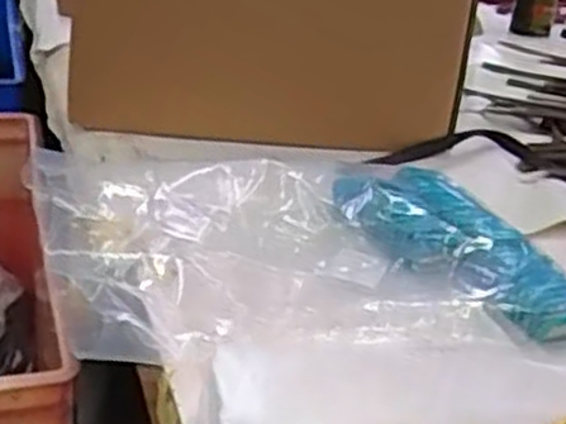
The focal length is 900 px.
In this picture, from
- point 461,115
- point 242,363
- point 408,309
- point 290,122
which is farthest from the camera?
point 290,122

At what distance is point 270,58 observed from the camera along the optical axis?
108.0 cm

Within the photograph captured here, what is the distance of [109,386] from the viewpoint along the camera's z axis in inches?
52.74

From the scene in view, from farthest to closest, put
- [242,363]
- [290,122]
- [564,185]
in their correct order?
[290,122] > [564,185] > [242,363]

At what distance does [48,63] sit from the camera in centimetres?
110.6

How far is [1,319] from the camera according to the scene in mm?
1597

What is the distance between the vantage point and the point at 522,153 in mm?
899

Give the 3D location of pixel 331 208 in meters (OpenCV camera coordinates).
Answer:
(0.036, -0.003, 0.674)

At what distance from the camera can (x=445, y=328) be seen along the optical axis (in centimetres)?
57.7

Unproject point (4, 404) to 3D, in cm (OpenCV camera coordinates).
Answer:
(-31.0, 21.4, 101.6)

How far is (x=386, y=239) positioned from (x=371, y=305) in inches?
3.75

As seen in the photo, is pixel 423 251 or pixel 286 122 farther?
pixel 286 122

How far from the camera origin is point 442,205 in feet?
2.317

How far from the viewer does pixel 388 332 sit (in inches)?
21.74

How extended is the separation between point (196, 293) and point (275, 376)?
0.104 metres

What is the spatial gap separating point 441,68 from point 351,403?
56.0 centimetres

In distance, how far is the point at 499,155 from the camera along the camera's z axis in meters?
0.901

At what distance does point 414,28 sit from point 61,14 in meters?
0.526

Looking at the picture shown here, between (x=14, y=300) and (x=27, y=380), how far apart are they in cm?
65.6

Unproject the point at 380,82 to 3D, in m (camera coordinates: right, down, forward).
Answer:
(0.112, -0.148, 1.029)

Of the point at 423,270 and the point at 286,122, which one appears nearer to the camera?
the point at 423,270

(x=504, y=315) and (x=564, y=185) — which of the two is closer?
(x=504, y=315)
